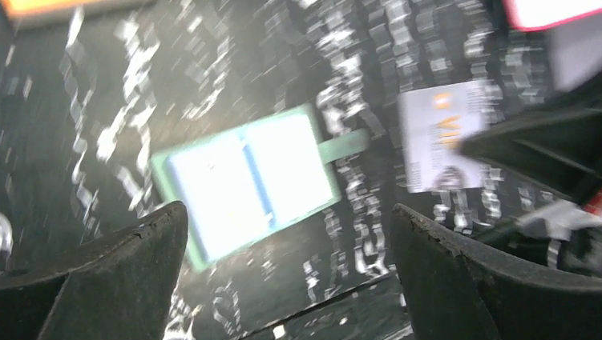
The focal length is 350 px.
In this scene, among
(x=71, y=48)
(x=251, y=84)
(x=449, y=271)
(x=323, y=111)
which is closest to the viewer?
(x=449, y=271)

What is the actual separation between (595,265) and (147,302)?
49.7 cm

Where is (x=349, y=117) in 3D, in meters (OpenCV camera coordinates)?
(0.054, -0.059, 0.386)

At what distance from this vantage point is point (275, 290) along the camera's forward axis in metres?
0.325

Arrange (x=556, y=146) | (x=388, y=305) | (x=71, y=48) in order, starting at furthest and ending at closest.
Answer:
(x=388, y=305) → (x=71, y=48) → (x=556, y=146)

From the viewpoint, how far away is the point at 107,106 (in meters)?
0.265

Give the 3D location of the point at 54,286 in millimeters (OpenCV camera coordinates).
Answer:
(-47, 22, 65)

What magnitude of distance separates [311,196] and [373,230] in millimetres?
99

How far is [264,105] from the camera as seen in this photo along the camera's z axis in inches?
13.14

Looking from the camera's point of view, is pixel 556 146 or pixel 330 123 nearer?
pixel 556 146

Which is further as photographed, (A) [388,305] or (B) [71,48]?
(A) [388,305]

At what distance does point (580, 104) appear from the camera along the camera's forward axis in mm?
221

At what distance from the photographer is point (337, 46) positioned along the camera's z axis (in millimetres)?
384

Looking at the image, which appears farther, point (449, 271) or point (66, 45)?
point (66, 45)

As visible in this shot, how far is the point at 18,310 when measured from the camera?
0.056 metres

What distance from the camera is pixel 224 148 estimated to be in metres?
0.297

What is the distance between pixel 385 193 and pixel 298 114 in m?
0.143

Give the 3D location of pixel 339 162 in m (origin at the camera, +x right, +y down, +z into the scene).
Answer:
(0.041, -0.008, 0.374)

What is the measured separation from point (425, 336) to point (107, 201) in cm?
24.2

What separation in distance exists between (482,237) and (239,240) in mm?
362

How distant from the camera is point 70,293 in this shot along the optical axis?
69 mm

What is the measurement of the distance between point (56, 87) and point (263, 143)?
0.542ft

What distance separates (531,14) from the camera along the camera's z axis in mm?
524
